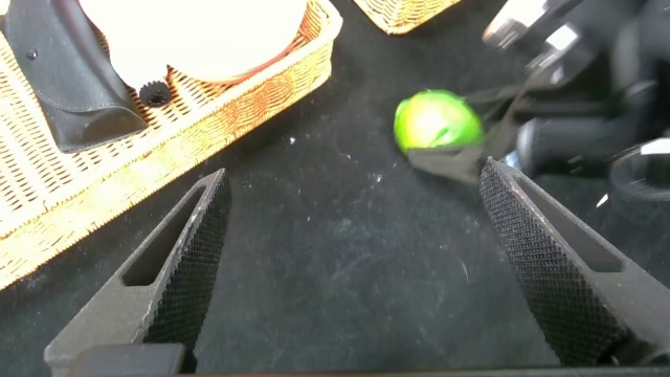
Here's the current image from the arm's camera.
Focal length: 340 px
* **the green lemon-shaped fruit est. width:** 6.9 centimeters
* **the green lemon-shaped fruit depth value:** 27.9 centimeters
